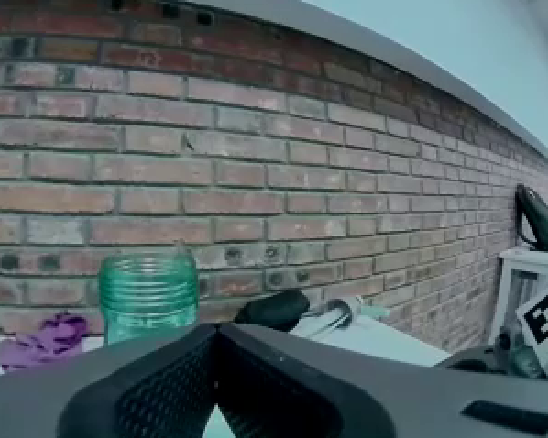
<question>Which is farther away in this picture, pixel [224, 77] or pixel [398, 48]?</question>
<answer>pixel [398, 48]</answer>
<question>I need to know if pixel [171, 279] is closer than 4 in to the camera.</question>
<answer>nope</answer>
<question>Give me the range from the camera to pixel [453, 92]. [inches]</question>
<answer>36.3 in</answer>
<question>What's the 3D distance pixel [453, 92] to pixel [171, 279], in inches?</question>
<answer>46.1 in</answer>
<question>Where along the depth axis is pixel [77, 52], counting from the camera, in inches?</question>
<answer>15.0 in</answer>
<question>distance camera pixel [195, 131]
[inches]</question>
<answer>20.4 in</answer>
